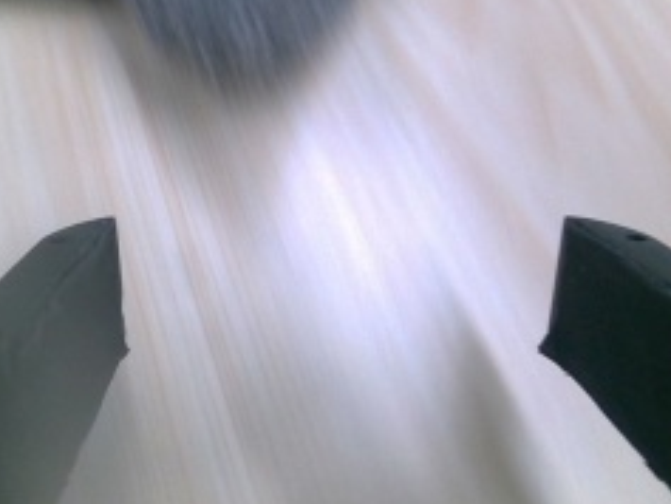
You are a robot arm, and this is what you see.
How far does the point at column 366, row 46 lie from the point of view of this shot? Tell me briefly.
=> From the lens, the point at column 366, row 46 is about 156 mm away.
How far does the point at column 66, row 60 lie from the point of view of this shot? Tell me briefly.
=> From the lens, the point at column 66, row 60 is about 151 mm away.
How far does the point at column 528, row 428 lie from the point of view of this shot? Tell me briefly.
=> From the lens, the point at column 528, row 428 is about 126 mm away.
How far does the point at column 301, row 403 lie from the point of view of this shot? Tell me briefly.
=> From the lens, the point at column 301, row 403 is about 125 mm away.
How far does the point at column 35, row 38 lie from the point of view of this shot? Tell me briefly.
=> From the lens, the point at column 35, row 38 is about 153 mm away.
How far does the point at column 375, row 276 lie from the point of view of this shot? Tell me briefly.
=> From the lens, the point at column 375, row 276 is about 135 mm away.
